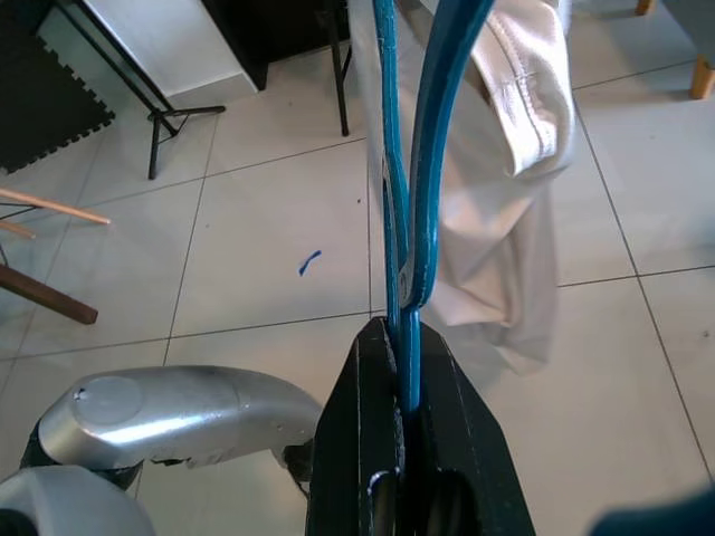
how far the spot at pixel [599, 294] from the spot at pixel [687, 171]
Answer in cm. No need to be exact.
roughly 32 cm
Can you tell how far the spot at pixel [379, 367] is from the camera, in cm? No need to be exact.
roughly 8 cm
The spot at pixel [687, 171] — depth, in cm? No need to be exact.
roughly 91 cm
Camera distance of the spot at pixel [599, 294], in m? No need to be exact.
roughly 0.87 m
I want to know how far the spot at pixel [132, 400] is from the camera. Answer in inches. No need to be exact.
roughly 13 in
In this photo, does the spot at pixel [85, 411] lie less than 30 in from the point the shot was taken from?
yes
